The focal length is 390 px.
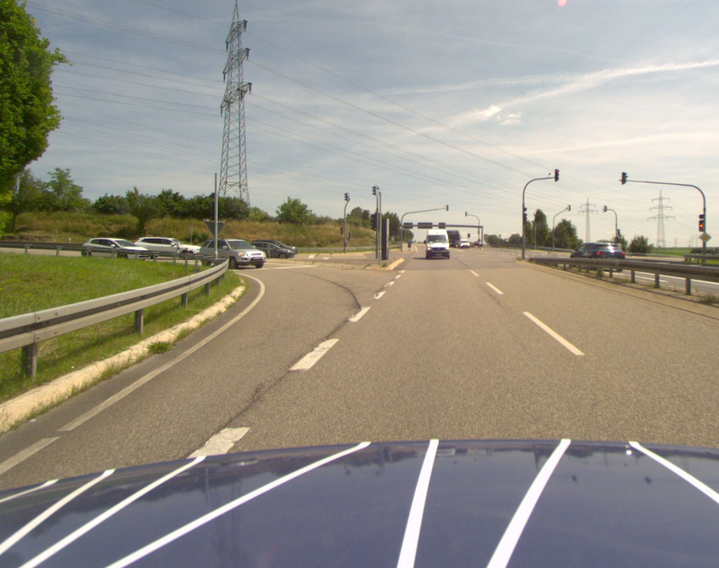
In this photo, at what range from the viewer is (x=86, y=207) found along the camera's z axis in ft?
200

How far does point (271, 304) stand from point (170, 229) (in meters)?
53.2

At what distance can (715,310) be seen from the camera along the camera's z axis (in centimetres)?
661

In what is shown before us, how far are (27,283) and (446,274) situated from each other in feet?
46.2

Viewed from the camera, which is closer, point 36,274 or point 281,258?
point 36,274

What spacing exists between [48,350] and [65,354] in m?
1.44

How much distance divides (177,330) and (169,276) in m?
13.7

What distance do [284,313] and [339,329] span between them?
245 cm

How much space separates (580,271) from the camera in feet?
47.9

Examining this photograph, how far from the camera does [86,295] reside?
40.0 ft

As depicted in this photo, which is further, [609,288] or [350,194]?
[350,194]

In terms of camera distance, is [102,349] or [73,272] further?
[73,272]

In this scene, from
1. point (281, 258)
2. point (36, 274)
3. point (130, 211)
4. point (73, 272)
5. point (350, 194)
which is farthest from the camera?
point (130, 211)

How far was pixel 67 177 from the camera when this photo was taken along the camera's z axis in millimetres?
60108

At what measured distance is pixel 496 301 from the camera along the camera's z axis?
1008 centimetres

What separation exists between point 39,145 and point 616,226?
1979 inches

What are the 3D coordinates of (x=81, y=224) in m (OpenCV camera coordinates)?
(-34.39, -7.95, 57.20)

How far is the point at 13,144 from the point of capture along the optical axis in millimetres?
10893

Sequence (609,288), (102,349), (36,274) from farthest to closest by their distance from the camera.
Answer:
(36,274) → (609,288) → (102,349)

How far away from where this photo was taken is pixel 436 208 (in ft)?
171

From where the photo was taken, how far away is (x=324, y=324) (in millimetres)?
8369

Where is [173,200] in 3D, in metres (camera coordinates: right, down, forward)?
(-25.74, -12.25, 61.38)

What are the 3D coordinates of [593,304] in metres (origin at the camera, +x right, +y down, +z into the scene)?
(5.82, 0.55, 8.81)
